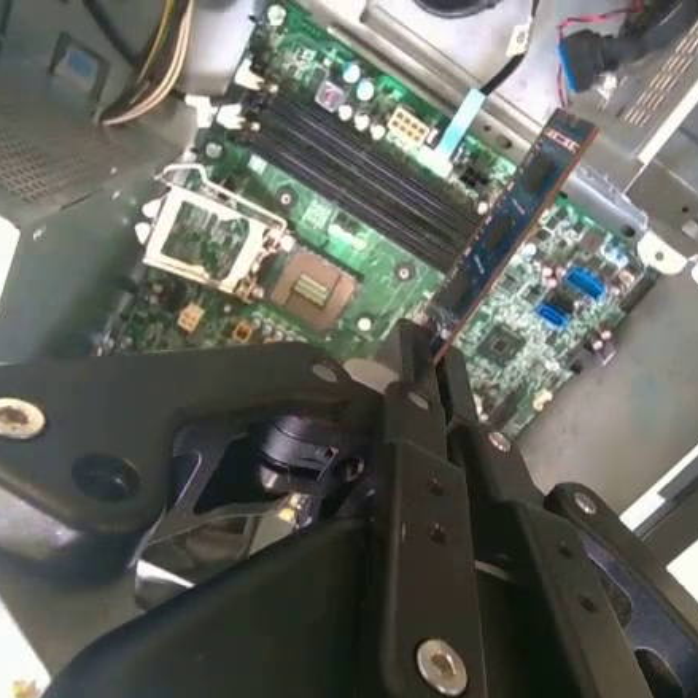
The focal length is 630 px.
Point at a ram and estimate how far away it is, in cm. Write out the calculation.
Pixel: (512, 223)
Endpoints: (436, 335), (578, 119)
Span in pixels = sqrt((578 - 436)^2 + (335 - 119)^2) = 258 px
Physical span: about 5.8 cm
Depth = focal length * physical span / span in pixels = 630 * 5.8 / 258 = 14.2 cm
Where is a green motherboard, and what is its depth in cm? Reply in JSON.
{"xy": [293, 223], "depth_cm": 34.3}
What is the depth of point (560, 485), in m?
0.117
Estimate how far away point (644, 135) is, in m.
0.203
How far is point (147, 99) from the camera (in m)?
0.309
